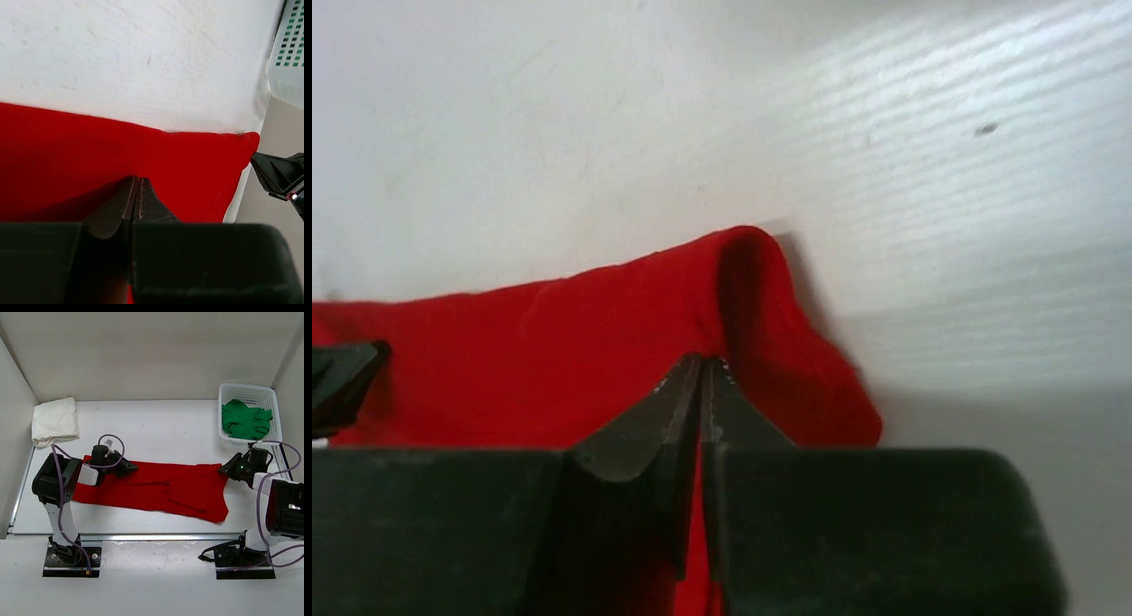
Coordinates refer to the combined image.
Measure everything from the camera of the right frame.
> Which way is the cloth at (567,345) from the fingertips, left or right, and how far?
(A) left 6.1 cm (B) right 6.1 cm
(A) left 6.1 cm
> how far ahead of the gripper tips is the cloth at (567,345) along its axis
(A) 15.1 cm (B) 8.2 cm (C) 4.4 cm (D) 27.8 cm
(C) 4.4 cm
